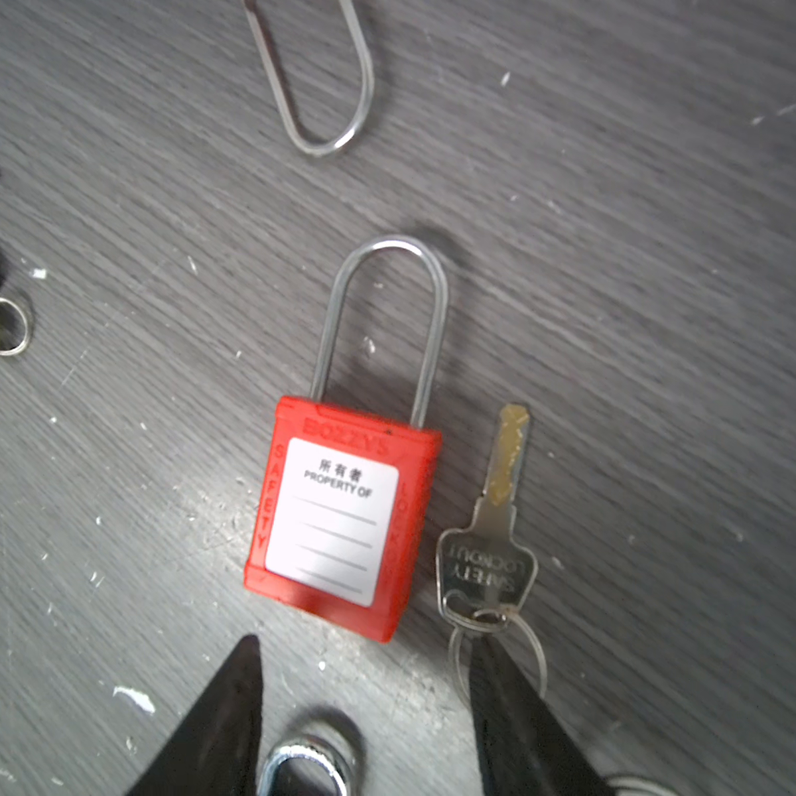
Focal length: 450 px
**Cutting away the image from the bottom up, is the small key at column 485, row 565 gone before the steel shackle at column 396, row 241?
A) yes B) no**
A

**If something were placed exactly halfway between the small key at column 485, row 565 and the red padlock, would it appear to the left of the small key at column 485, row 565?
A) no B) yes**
B

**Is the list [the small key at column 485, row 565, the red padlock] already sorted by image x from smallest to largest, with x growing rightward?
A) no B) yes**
A

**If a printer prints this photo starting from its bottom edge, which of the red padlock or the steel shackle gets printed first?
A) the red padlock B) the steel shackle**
A

